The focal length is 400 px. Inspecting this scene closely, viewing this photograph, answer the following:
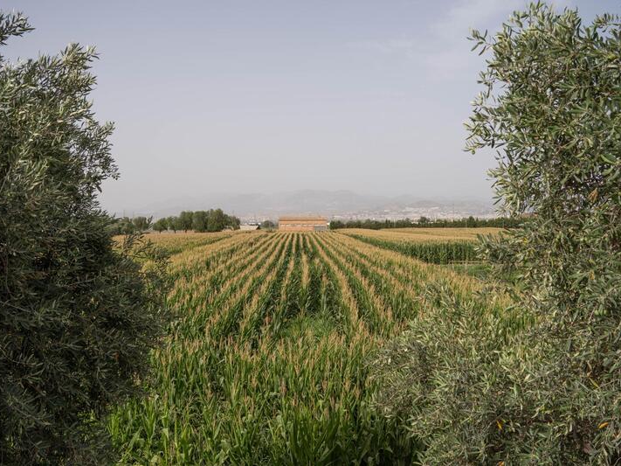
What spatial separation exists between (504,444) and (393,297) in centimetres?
884

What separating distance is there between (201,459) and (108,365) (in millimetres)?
2258

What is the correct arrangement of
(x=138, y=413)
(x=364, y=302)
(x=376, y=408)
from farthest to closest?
1. (x=364, y=302)
2. (x=138, y=413)
3. (x=376, y=408)

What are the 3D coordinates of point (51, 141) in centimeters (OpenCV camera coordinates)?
(-150, -53, 229)

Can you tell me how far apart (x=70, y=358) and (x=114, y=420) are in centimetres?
312

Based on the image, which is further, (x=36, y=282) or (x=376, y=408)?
(x=376, y=408)

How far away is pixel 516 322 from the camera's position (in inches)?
363

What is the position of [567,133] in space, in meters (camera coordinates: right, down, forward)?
(1.49, -0.58, 2.37)

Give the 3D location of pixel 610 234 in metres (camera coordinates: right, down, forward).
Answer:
(1.64, 0.01, 2.23)

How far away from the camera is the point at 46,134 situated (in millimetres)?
2251

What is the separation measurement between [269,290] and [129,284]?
36.1 feet

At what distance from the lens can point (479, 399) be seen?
2.75 metres

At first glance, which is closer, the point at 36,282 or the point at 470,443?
the point at 36,282

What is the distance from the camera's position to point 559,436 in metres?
2.52

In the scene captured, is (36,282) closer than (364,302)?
Yes

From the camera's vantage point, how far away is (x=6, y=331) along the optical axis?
2078 mm

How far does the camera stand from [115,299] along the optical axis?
257cm

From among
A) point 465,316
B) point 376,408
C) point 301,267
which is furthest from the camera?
point 301,267

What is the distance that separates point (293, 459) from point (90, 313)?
267 centimetres

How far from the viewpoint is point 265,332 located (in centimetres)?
851

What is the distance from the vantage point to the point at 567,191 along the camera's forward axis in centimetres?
243

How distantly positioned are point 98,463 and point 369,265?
1756 centimetres

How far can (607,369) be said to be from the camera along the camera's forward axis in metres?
2.43
